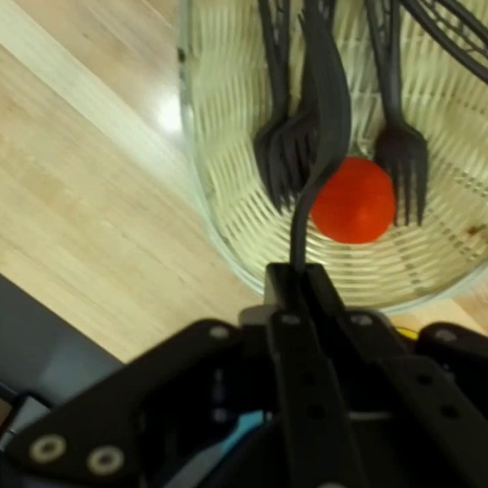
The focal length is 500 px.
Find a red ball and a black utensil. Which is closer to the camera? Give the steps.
Red ball: at (354, 203), depth ≈ 24.8 cm
Black utensil: at (333, 102), depth ≈ 14.9 cm
Depths: 14.9 < 24.8
Closer: black utensil
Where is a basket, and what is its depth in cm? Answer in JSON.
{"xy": [487, 169], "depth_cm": 23.1}
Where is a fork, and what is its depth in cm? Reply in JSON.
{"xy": [402, 162], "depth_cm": 25.3}
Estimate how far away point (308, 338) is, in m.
0.117
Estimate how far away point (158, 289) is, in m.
0.384
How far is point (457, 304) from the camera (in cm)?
32.3
